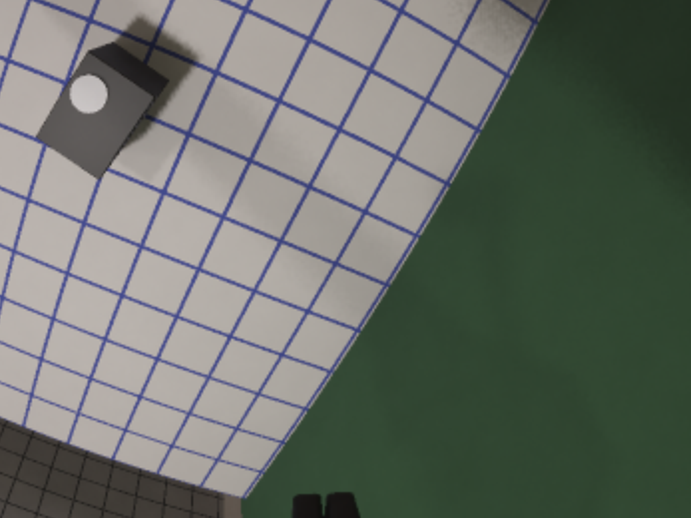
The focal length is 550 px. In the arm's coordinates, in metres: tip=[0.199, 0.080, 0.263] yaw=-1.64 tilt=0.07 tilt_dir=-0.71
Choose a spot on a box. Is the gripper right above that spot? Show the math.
Box: pixel (112, 120)
Where the gripper would land: (258, 124)
Gap right in the image ≈ -0.097 m
Gap up in the image ≈ 0.024 m
Image right, in the arm's axes = (cos(yaw), sin(yaw)) = (cos(-1.64), sin(-1.64)) = (-0.069, -0.998)
Image up, in the arm's axes = (-sin(yaw), cos(yaw)) = (0.998, -0.069)
Move = gap right × image right + gap up × image up = -0.097 × (-0.069, -0.998) + 0.024 × (0.998, -0.069) = (0.031, 0.095) m
Target = tip + move = (0.199, 0.080) + (0.031, 0.095) = (0.230, 0.175) m
Distance to move = √(0.031² + 0.095²) = 0.100 m
Lined up (within 0.02 m)? 0.100 ≥ 0.02, so no
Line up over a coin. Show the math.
Coin: pixel (88, 94)
Where the gripper would land: (258, 124)
Gap right in the image ≈ -0.111 m
Gap up in the image ≈ 0.043 m
Image right, in the arm's axes = (cos(yaw), sin(yaw)) = (cos(-1.64), sin(-1.64)) = (-0.069, -0.998)
Image up, in the arm's axes = (-sin(yaw), cos(yaw)) = (0.998, -0.069)
Move = gap right × image right + gap up × image up = -0.111 × (-0.069, -0.998) + 0.043 × (0.998, -0.069) = (0.051, 0.108) m
Target = tip + move = (0.199, 0.080) + (0.051, 0.108) = (0.250, 0.188) m
Distance to move = √(0.051² + 0.108²) = 0.119 m
Lined up already (within 0.02 m)? 0.119 ≥ 0.02, so no
